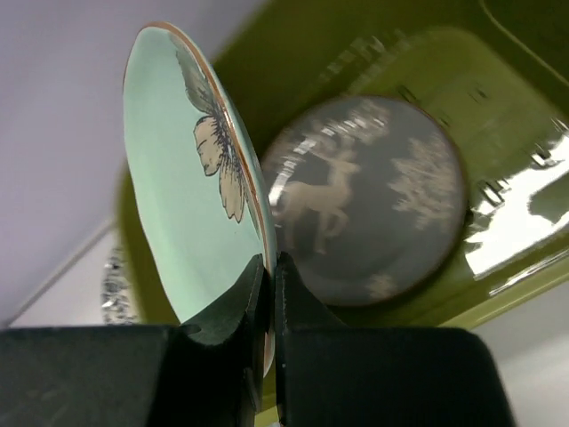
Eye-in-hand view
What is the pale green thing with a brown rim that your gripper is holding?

A plate

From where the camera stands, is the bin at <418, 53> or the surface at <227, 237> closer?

The surface at <227, 237>.

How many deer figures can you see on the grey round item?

One

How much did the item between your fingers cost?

Can't tell from the photo

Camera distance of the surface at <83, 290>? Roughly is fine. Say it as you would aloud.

Sixty-eight centimetres.

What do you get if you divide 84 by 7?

12

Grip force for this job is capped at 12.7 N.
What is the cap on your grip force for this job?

12.7 N

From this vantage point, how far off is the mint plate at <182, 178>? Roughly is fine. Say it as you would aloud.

Twenty-two centimetres.

